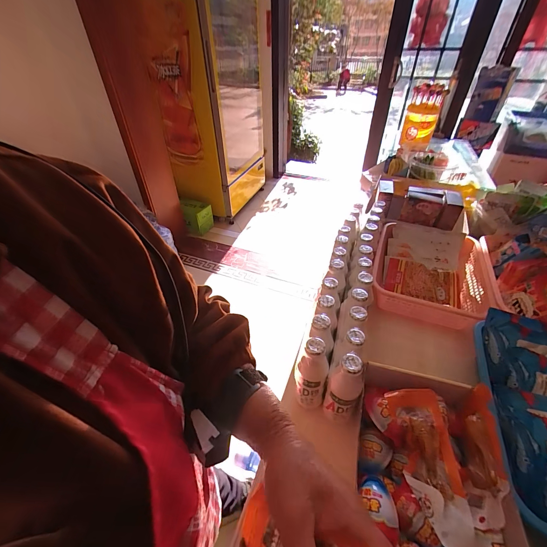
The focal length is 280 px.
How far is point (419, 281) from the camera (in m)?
0.70
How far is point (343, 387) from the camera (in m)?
0.41
